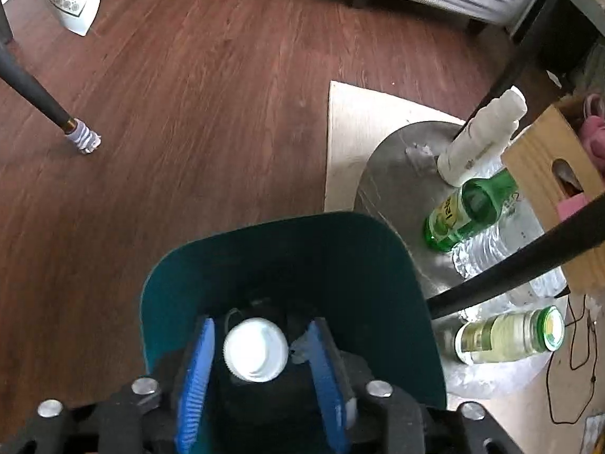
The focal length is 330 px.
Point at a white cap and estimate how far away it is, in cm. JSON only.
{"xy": [254, 345], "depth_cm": 10.7}
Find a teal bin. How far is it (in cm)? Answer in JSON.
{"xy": [345, 263], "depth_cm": 33.2}
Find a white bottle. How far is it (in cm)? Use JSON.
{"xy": [489, 130], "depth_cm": 33.8}
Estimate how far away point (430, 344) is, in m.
0.228
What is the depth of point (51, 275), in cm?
51.1
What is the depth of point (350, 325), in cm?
38.9
